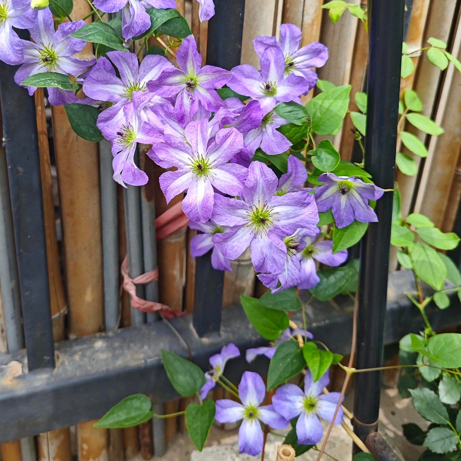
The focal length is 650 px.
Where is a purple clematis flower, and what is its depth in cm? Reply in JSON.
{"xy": [265, 226], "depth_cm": 46.3}
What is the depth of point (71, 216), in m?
0.63
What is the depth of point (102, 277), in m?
0.68
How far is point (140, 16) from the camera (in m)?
0.47
